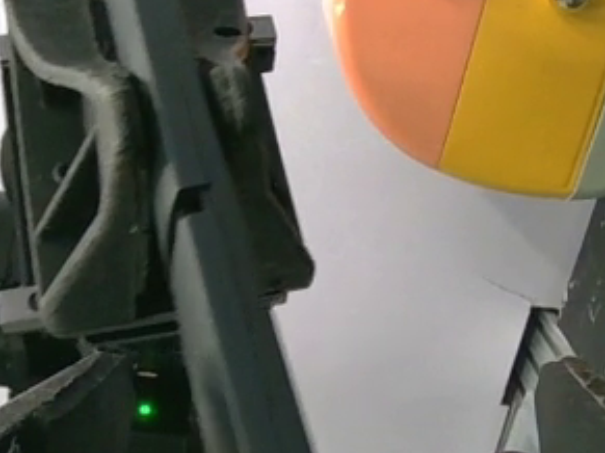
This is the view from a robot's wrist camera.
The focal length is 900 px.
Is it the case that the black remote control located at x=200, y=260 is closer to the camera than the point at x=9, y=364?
yes

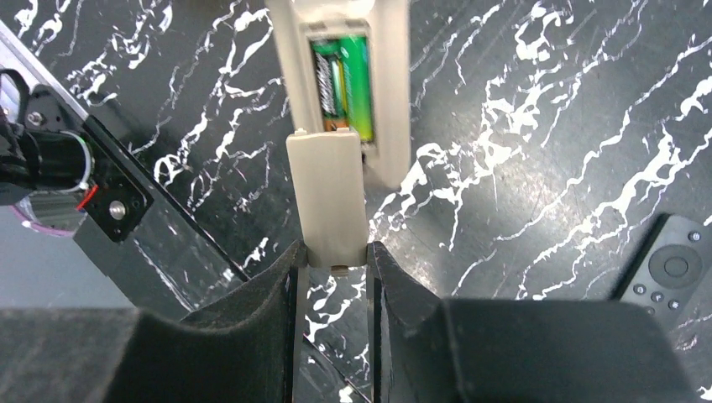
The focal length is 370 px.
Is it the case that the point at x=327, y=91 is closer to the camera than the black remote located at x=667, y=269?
yes

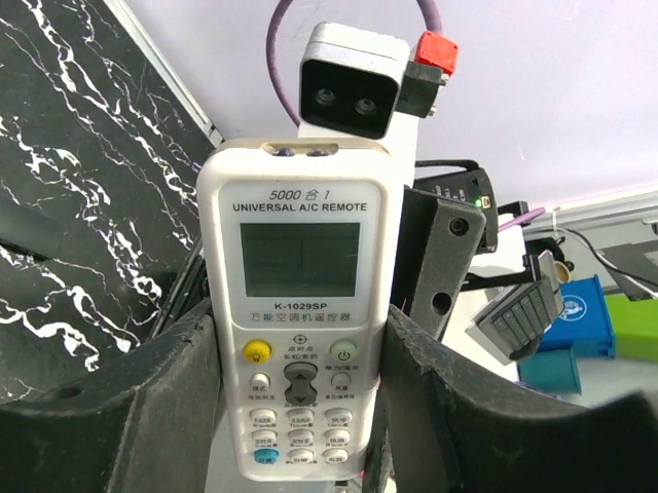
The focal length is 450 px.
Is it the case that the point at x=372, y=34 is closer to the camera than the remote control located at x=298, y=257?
no

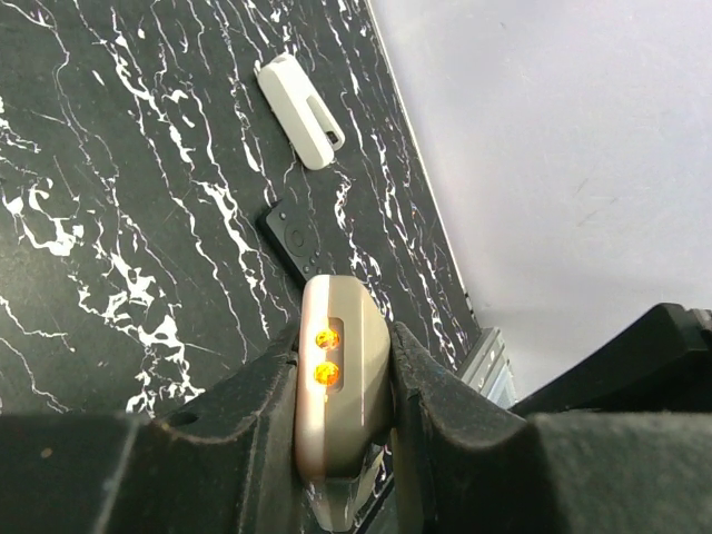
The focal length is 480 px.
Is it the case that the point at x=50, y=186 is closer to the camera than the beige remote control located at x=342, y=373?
no

